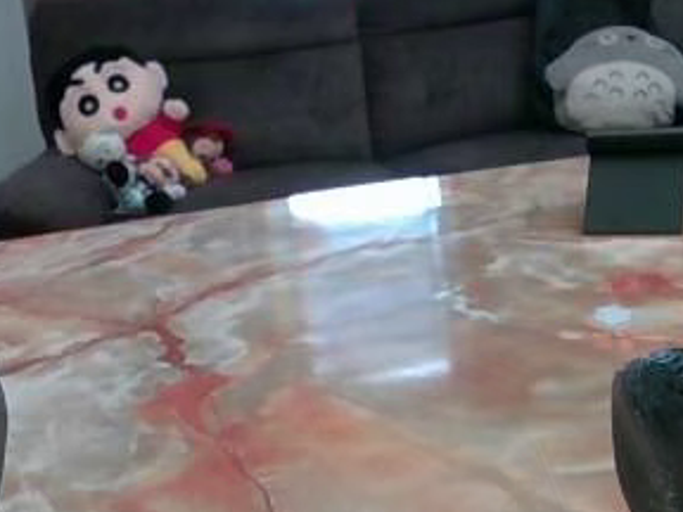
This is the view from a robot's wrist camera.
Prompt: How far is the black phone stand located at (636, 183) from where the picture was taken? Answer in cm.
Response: 70.5

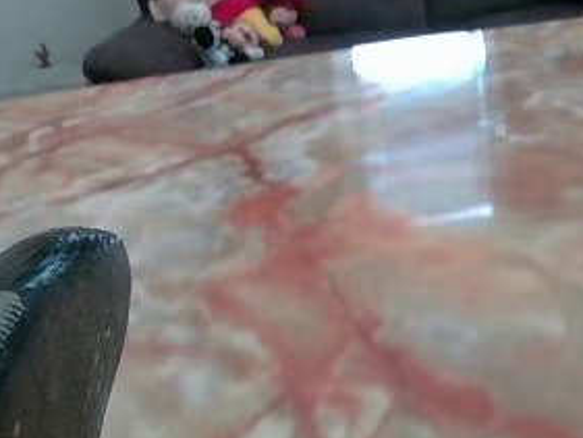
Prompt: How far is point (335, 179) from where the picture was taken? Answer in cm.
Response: 54.4

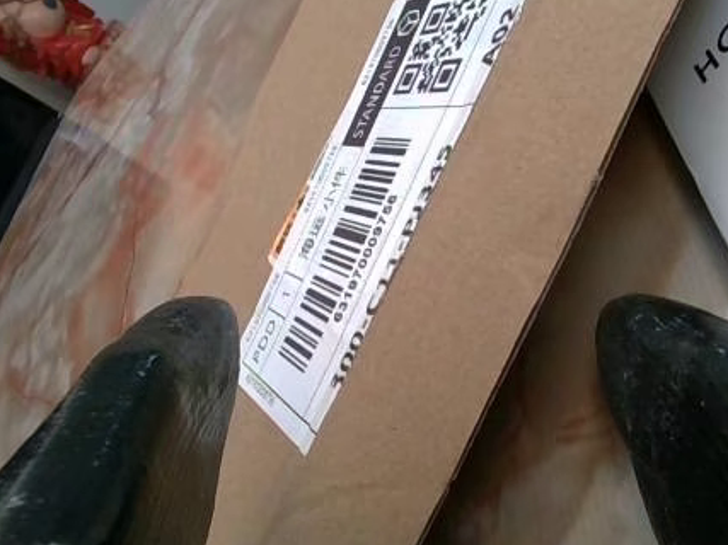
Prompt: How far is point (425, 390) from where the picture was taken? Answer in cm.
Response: 10.8

